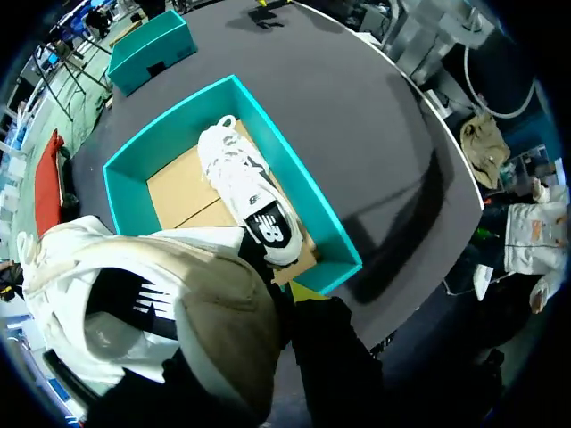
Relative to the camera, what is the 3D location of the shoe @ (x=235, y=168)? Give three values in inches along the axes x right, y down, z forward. (-2.7, -2.7, 11.2)
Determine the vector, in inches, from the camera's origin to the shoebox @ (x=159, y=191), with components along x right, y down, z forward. (-10.6, -2.0, 14.3)
